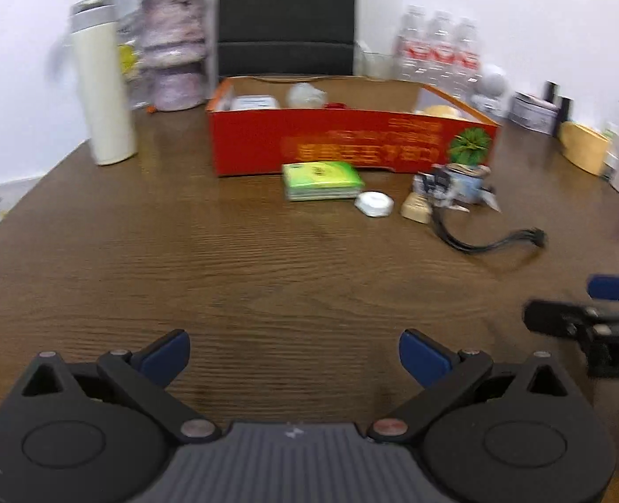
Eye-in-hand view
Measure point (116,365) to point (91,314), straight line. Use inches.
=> 5.5
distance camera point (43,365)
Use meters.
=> 0.068
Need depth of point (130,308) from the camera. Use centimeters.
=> 19.1
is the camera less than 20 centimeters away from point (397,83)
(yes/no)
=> no
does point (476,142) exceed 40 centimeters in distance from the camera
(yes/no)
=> no
